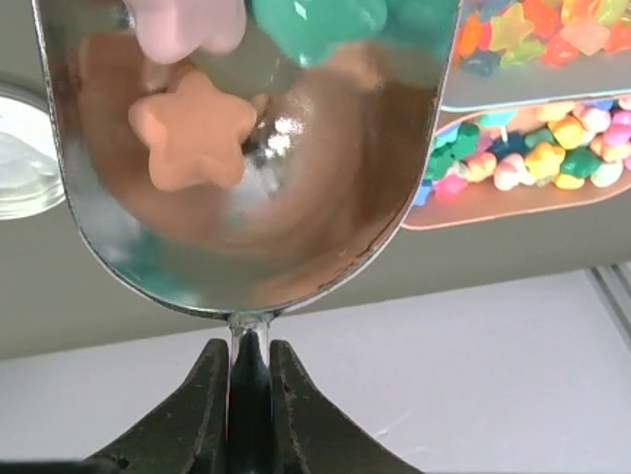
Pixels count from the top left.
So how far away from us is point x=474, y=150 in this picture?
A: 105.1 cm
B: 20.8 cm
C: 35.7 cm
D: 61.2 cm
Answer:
C
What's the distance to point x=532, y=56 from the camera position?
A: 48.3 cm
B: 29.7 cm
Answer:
B
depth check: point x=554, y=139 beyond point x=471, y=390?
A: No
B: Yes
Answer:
A
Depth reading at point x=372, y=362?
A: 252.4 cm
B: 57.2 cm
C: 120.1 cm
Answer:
B
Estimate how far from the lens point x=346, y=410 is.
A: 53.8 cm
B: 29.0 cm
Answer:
A
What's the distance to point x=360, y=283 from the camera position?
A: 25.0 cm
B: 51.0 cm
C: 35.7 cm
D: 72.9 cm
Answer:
B
